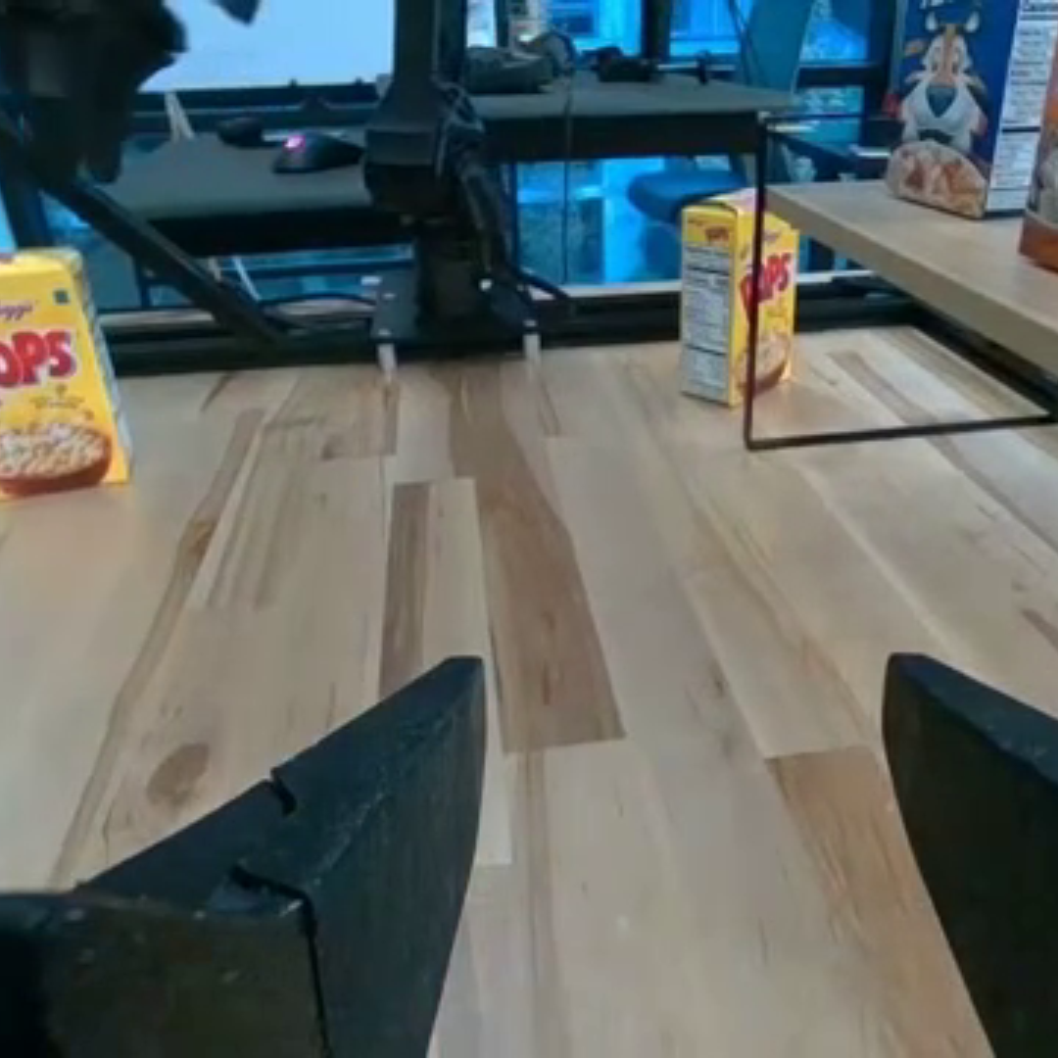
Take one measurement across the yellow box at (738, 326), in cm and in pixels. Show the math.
Physical span ~ 13.0 cm
Edges: (737, 404), (741, 192)
Apparent span = sqrt((741 - 737)**2 + (404 - 192)**2) = 212 px
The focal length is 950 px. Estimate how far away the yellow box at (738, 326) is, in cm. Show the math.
Depth = focal length * physical span / apparent span = 950 * 13.0 / 212 = 58.3 cm
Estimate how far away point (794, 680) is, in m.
0.367
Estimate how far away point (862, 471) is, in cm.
53.4
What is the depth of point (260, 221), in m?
1.008
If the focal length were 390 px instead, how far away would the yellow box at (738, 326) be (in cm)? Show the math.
Depth = focal length * physical span / apparent span = 390 * 13.0 / 212 = 23.9 cm
